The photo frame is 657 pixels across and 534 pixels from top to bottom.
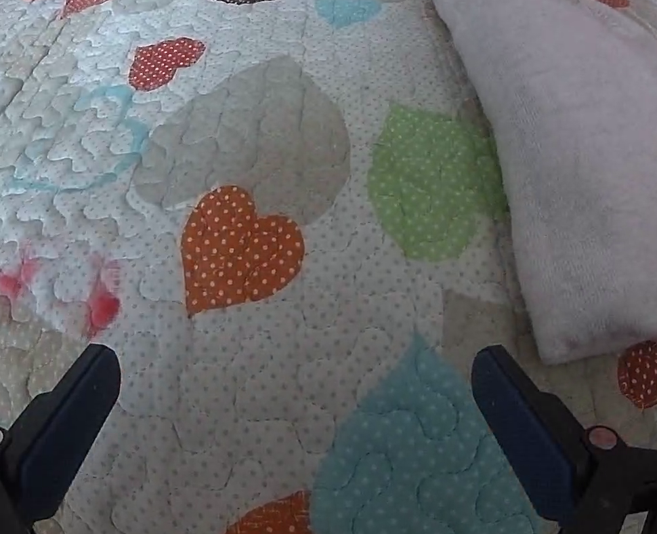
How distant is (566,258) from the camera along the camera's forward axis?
0.140 metres

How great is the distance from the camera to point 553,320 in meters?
0.136

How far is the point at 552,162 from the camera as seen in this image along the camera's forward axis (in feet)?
0.496

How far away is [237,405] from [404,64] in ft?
0.710

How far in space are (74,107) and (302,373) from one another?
0.232m

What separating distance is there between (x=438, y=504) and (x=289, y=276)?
10.7cm

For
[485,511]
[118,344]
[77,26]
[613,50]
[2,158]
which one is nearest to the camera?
[485,511]

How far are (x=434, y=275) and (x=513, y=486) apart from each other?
0.091 meters

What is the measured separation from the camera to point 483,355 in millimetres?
109

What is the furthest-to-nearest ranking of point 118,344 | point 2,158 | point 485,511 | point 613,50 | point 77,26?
point 77,26 > point 2,158 > point 613,50 > point 118,344 > point 485,511

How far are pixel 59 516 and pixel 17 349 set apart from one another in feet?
0.247

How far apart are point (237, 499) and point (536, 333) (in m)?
0.123

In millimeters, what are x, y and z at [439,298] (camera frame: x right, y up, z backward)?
(45, -13, -164)

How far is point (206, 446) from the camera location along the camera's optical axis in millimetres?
137

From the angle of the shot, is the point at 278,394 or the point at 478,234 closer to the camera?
the point at 278,394

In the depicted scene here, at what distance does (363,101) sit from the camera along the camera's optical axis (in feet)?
0.729

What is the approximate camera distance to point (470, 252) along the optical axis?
17.4 centimetres

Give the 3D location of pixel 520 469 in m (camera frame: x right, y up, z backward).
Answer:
(0.046, -0.049, -0.083)

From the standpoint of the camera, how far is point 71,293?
0.160 meters

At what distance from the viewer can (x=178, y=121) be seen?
219mm

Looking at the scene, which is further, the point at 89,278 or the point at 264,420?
the point at 89,278

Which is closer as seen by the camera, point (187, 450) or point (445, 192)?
point (187, 450)

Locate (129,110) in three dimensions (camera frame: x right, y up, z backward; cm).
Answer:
(-12.4, 9.6, -22.6)
